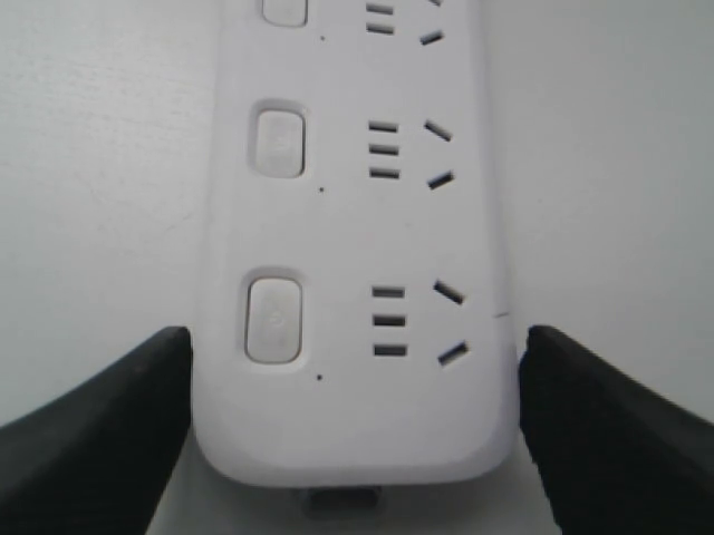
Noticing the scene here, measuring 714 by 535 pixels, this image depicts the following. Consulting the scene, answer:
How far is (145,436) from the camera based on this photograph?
0.096 meters

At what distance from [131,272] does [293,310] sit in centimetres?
4.8

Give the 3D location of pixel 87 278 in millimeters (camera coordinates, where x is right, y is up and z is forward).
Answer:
(-65, -9, 136)

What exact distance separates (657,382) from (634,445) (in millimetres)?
91

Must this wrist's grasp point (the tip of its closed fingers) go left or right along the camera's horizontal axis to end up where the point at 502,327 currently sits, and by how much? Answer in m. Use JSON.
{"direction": "right", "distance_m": 0.032}

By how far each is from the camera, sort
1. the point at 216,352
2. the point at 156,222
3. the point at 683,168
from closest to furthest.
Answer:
the point at 216,352, the point at 156,222, the point at 683,168

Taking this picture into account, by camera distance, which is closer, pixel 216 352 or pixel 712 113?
pixel 216 352

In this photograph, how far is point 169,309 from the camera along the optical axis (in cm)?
13.7

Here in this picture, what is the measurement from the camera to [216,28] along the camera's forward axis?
0.540 ft

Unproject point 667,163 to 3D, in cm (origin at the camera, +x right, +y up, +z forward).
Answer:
(10.2, 2.6, 18.0)

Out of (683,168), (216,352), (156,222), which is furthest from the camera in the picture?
(683,168)

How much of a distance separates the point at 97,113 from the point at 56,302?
5.2 centimetres

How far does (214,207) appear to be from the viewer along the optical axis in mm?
121

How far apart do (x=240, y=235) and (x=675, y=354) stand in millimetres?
129

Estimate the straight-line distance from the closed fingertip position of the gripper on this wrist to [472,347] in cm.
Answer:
2.6

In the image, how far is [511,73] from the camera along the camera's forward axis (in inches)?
7.07

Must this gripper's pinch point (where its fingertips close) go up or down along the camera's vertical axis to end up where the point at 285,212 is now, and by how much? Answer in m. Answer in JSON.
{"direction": "up", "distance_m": 0.039}

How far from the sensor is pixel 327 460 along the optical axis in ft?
0.359

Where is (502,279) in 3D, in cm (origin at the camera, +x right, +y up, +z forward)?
(3.5, -0.9, 12.9)

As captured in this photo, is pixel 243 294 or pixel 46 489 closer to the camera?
pixel 46 489

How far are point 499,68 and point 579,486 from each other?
0.425 ft

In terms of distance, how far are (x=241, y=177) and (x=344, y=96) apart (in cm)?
3.3

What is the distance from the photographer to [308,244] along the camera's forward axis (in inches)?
4.75

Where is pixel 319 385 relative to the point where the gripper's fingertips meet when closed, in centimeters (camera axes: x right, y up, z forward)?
(-0.9, 0.3, -0.7)

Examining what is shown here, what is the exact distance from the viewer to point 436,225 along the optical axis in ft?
0.420

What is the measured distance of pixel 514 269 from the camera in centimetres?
15.8
